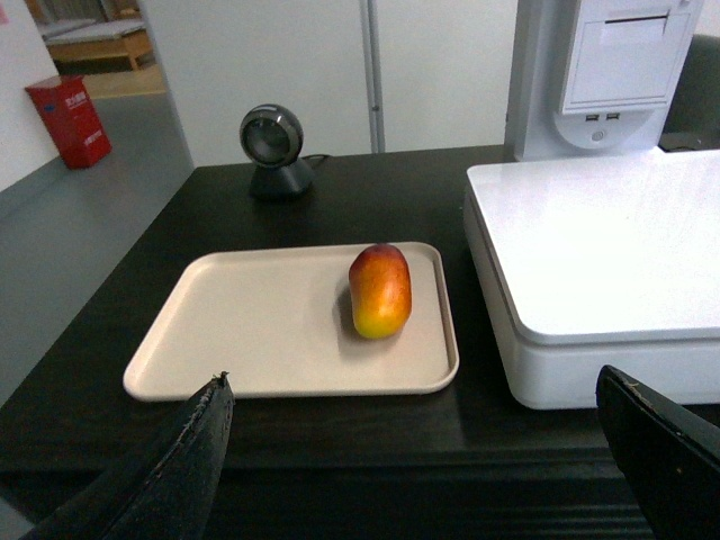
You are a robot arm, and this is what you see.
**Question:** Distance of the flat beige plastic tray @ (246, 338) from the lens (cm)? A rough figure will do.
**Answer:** Roughly 45 centimeters

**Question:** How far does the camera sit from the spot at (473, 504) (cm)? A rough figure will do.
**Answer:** Roughly 36 centimeters

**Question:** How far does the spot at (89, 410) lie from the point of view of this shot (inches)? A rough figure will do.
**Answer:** Roughly 16 inches

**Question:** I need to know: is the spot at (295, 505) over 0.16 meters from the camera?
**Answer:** Yes

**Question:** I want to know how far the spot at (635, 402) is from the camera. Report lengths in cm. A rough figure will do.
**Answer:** Roughly 9 centimeters

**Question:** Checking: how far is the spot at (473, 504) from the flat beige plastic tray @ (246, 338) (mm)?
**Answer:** Roughly 254 millimeters

